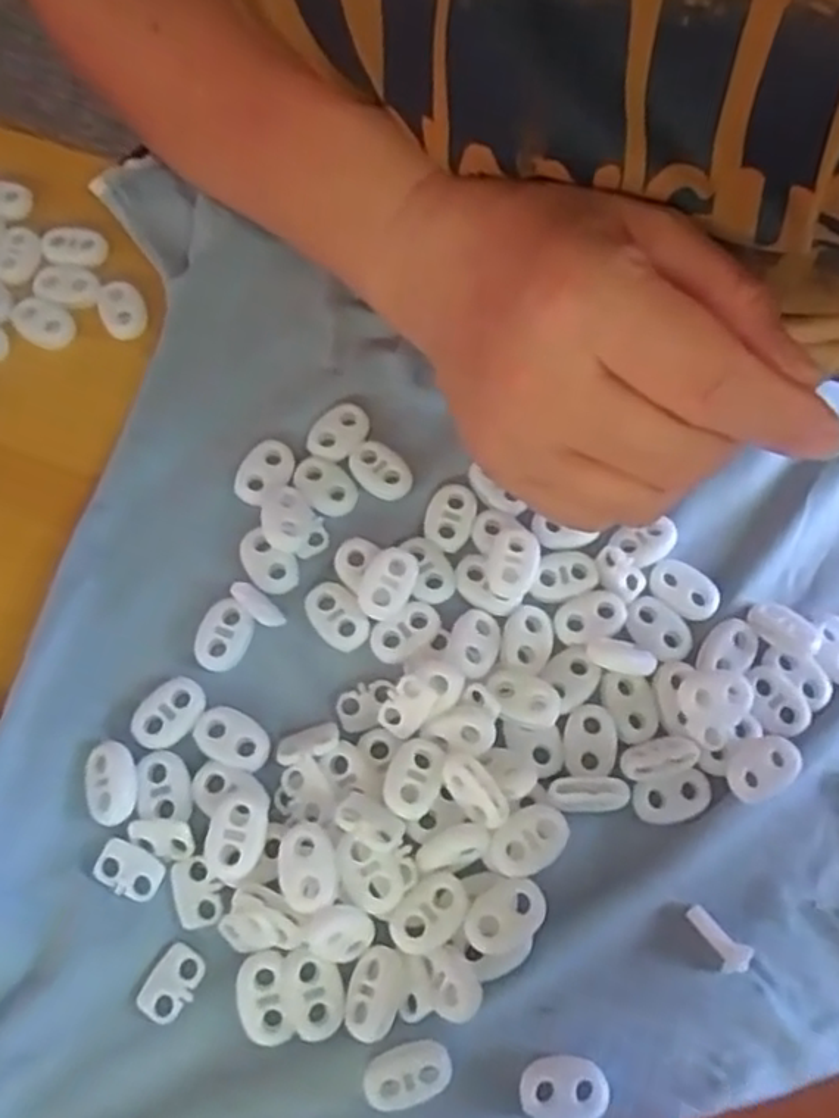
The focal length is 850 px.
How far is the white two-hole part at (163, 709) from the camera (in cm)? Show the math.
Endpoints: (197, 684), (138, 743)
Physical size ~ 2.4 cm
Apparent size = sqrt((197 - 138)**2 + (743 - 684)**2) = 83 px
Distance = focal length * physical size / apparent size = 850 * 2.4 / 83 = 24.6 cm
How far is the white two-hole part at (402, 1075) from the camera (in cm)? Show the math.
Endpoints: (364, 1092), (450, 1059)
Physical size ~ 2.4 cm
Apparent size = sqrt((450 - 364)**2 + (1092 - 1059)**2) = 92 px
Distance = focal length * physical size / apparent size = 850 * 2.4 / 92 = 22.2 cm
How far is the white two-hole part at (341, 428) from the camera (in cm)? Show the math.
Endpoints: (312, 455), (363, 409)
Physical size ~ 2.2 cm
Apparent size = sqrt((363 - 312)**2 + (455 - 409)**2) = 69 px
Distance = focal length * physical size / apparent size = 850 * 2.2 / 69 = 27.1 cm
